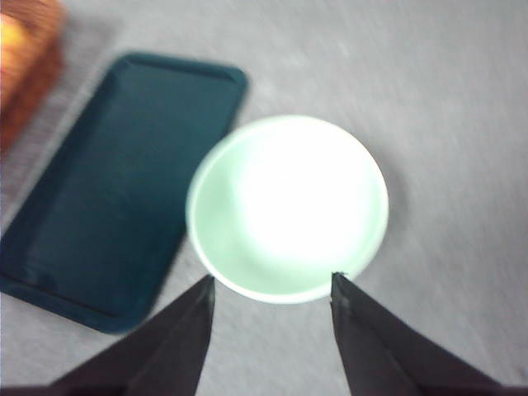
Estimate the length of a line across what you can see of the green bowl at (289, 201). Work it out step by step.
Actual size ≈ 14.0 cm
Edges: (205, 263), (369, 154)
Size in the image = sqrt((369 - 205)^2 + (263 - 154)^2) = 197 px
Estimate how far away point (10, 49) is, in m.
0.353
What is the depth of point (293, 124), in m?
0.297
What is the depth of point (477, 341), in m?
0.252
